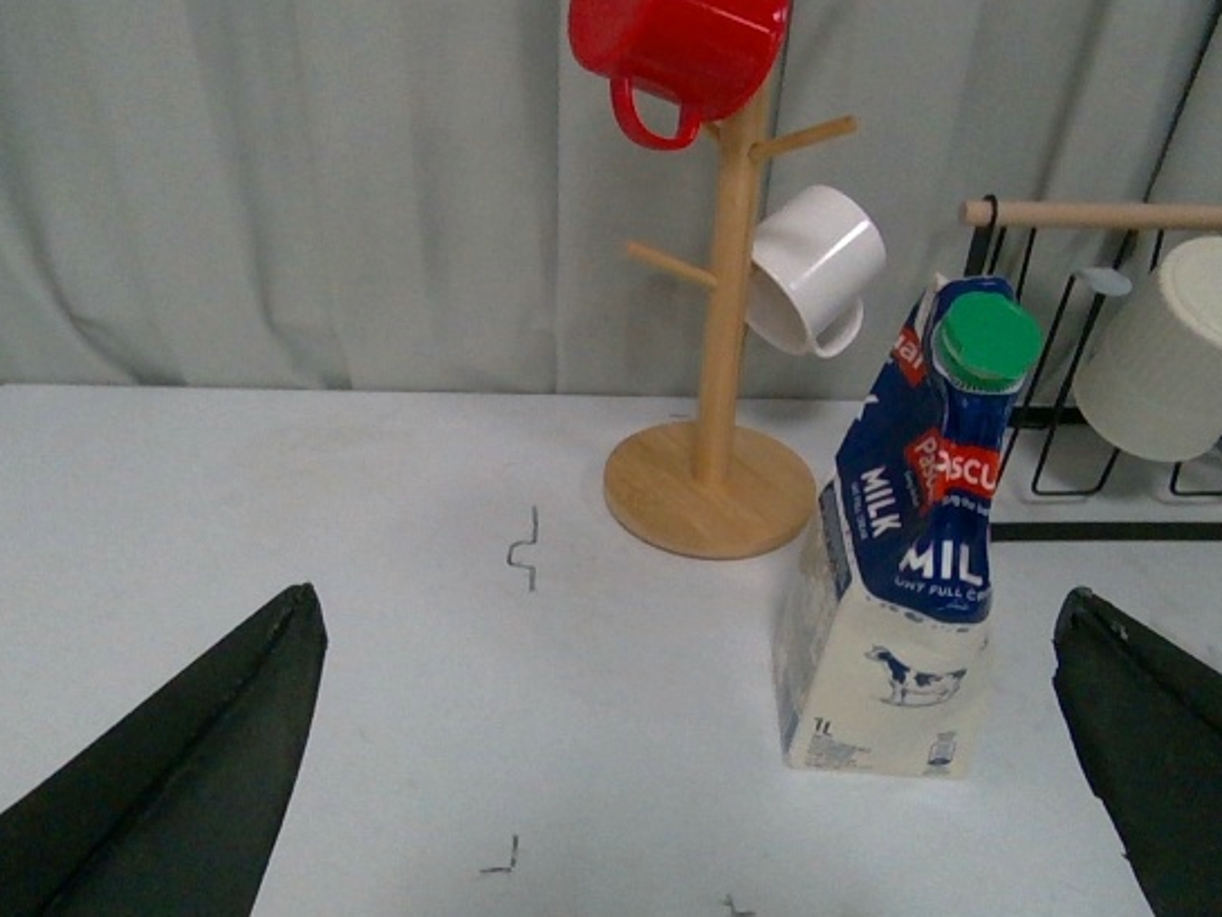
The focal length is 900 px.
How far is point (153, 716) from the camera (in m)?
0.076
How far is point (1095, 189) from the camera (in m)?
0.532
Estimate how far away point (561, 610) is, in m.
0.459
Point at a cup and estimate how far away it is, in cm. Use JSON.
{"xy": [678, 12], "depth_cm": 34.9}
